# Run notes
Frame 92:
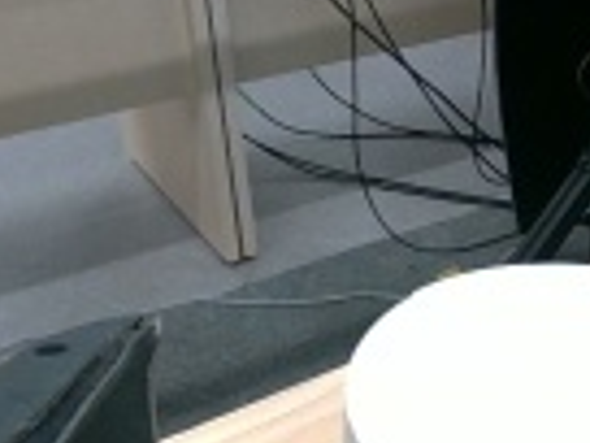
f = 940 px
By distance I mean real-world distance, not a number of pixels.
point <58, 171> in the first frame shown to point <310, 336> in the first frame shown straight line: 3 feet
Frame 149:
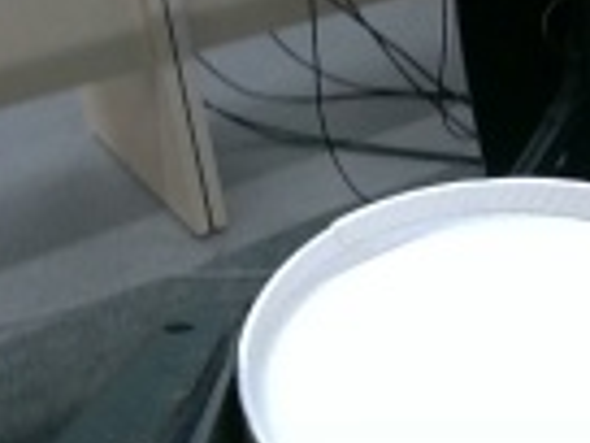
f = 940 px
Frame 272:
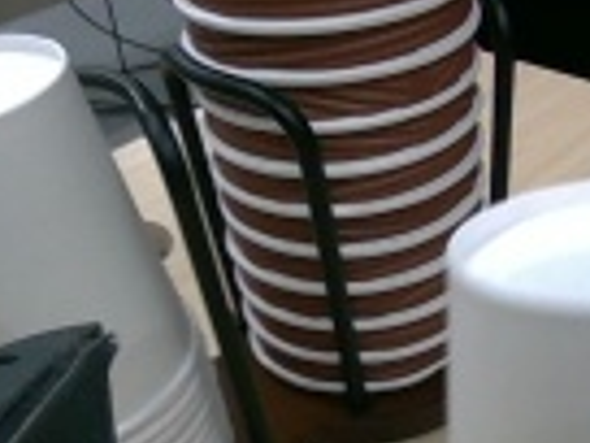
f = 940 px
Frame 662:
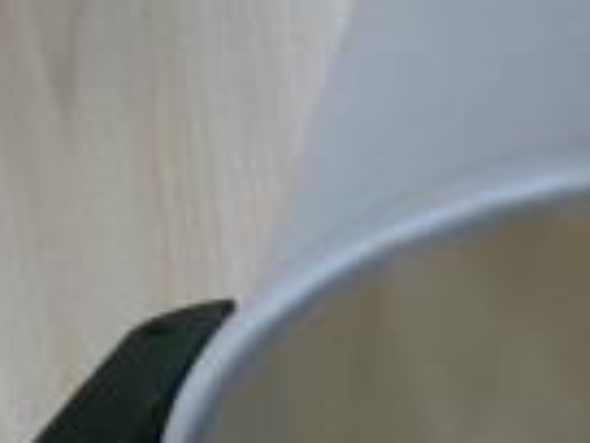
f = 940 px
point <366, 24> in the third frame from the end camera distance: 5 feet
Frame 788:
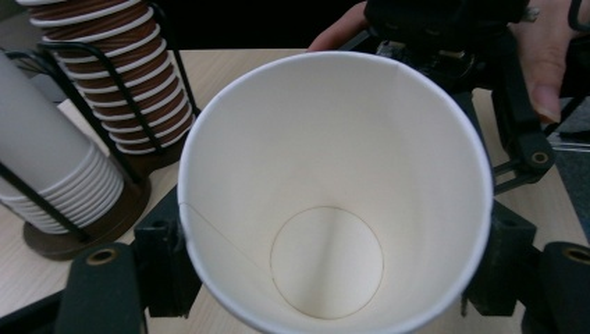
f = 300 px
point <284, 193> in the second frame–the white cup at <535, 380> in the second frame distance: 6 feet
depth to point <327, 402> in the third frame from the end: 1 foot
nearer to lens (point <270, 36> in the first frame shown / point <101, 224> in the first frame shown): point <270, 36> in the first frame shown
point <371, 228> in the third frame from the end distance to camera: 1 foot
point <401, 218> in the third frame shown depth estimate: 1 foot
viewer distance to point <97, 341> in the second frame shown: 5 feet
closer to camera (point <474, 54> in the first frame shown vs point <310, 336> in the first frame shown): point <310, 336> in the first frame shown
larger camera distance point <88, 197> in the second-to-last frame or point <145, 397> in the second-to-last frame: point <88, 197> in the second-to-last frame
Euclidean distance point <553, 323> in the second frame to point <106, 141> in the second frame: 6 feet
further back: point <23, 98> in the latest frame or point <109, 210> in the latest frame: point <109, 210> in the latest frame
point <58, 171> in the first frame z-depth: 7 feet
